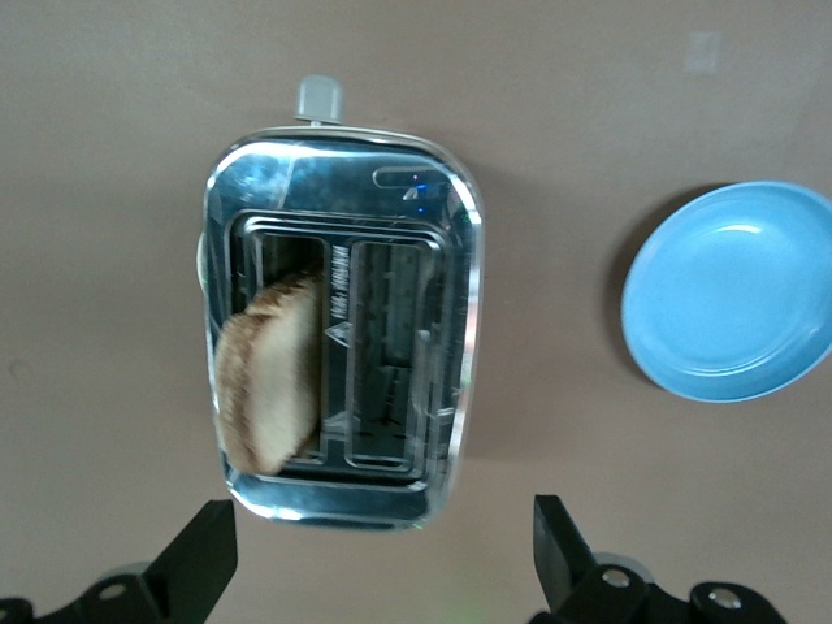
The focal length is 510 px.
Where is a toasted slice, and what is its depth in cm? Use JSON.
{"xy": [268, 377], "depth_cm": 26.0}
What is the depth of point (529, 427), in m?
0.502
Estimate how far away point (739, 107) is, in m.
0.404
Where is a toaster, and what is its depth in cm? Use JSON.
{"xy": [345, 313], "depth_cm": 27.9}
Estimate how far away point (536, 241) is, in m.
0.443
